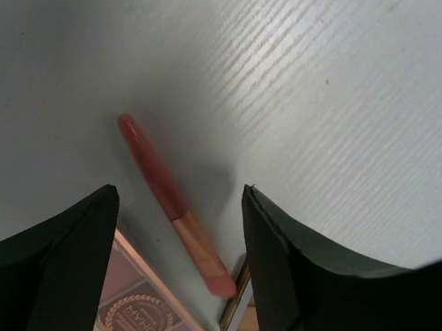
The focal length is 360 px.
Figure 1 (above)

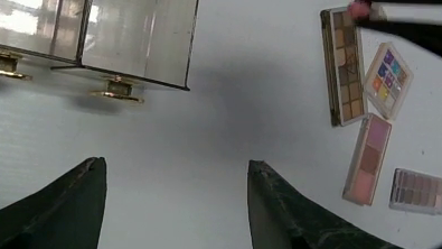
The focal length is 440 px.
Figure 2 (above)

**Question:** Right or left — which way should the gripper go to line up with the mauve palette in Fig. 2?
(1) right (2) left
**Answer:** (1)

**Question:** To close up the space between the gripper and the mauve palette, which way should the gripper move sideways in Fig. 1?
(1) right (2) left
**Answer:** (2)

